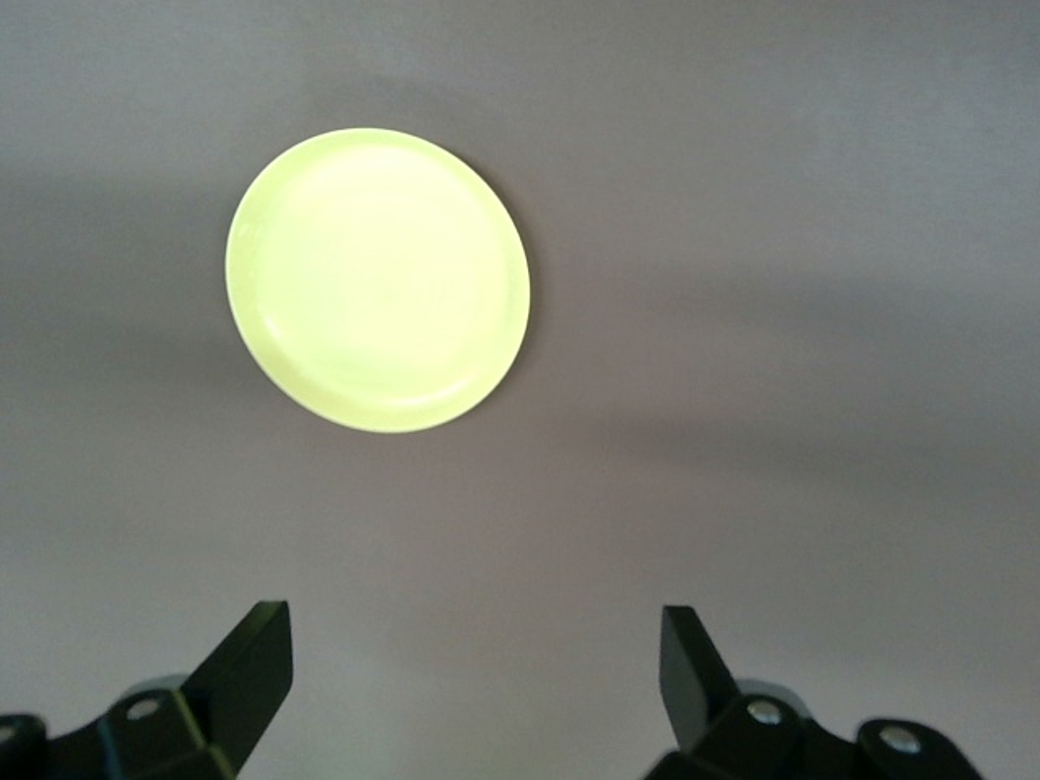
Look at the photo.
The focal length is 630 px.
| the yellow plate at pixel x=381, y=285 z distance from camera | 15.5 in. |
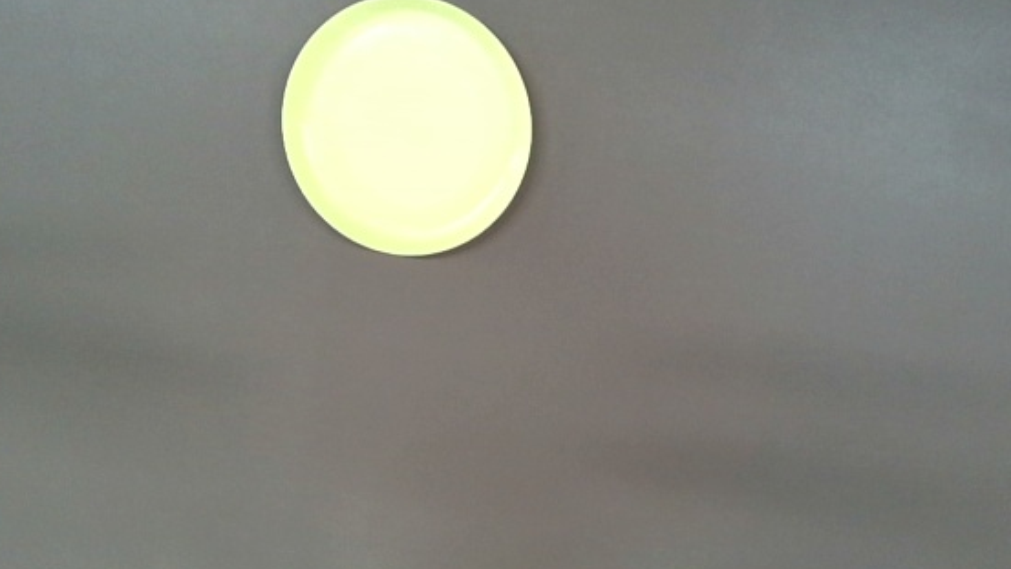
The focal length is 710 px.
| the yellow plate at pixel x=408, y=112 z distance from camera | 21.0 in. |
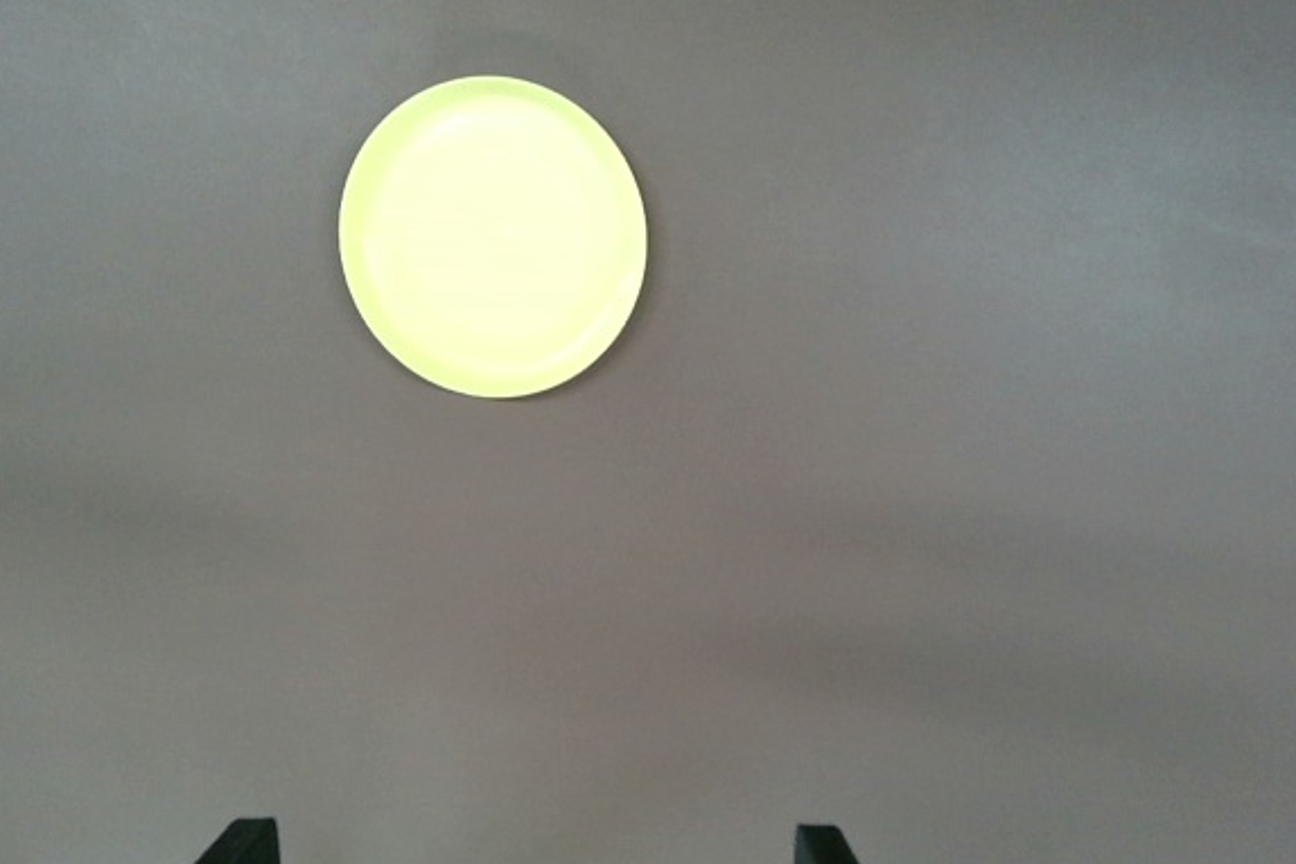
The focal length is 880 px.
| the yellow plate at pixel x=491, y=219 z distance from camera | 21.0 in. |
